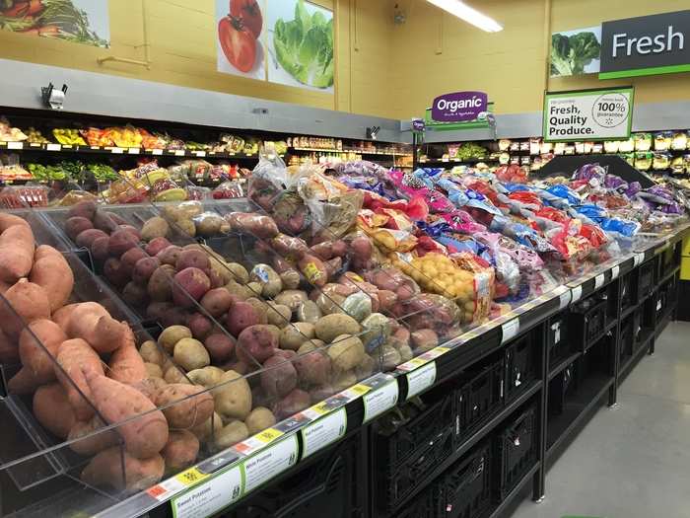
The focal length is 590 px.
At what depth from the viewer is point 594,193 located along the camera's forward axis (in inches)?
183

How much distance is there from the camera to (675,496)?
8.13 ft

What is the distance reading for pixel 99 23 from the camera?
6691mm

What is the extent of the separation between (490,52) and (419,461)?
10.8 m

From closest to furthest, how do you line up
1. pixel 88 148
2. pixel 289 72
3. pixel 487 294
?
pixel 487 294, pixel 88 148, pixel 289 72

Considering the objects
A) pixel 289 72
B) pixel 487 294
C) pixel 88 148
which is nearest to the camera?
pixel 487 294

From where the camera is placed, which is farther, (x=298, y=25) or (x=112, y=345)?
(x=298, y=25)

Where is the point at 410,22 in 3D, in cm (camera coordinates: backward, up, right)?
(-1199, 485, 134)

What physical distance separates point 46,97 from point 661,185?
598 cm

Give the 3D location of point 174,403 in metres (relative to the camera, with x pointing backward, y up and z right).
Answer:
(-0.94, -0.23, -0.27)

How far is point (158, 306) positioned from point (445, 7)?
5.75 metres

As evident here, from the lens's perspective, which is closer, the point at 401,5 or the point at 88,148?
the point at 88,148

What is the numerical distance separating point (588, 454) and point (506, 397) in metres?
1.06

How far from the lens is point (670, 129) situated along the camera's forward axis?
8539 mm

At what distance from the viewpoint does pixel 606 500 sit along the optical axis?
246 cm

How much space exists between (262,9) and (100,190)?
24.4 feet

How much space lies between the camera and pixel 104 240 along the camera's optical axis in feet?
4.72

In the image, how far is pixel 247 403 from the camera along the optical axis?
109 centimetres

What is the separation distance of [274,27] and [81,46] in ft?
9.90

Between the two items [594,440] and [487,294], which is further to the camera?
[594,440]

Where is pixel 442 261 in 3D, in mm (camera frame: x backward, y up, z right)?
(-2137, -11, 355)

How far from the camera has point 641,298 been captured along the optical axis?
402cm

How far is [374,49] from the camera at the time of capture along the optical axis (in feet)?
38.9
